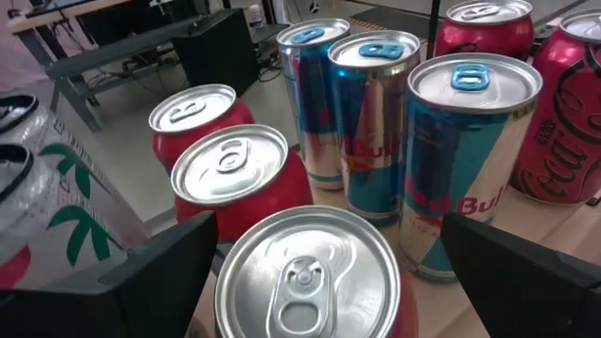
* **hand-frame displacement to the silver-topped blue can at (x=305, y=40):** left 0.9 cm, then up 6.9 cm, then forward 12.6 cm
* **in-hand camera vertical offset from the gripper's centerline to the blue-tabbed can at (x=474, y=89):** up 4.4 cm
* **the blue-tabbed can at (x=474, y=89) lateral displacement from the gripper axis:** right 6.1 cm
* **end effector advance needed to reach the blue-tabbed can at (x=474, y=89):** 3.4 cm
